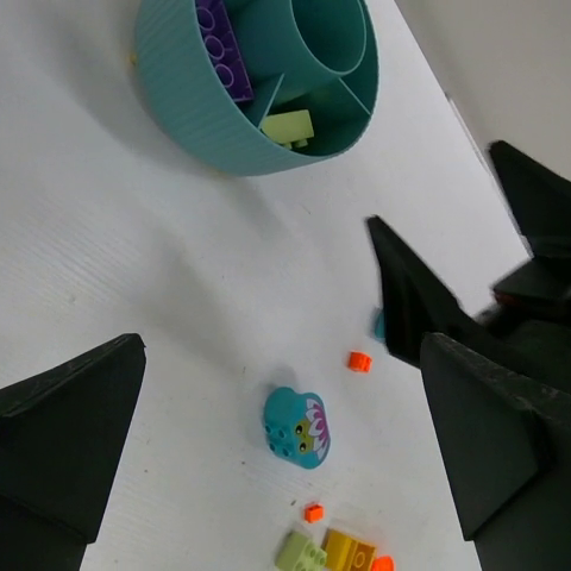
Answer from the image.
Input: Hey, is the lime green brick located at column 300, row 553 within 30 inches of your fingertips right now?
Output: yes
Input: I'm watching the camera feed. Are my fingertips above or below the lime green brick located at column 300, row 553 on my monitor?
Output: above
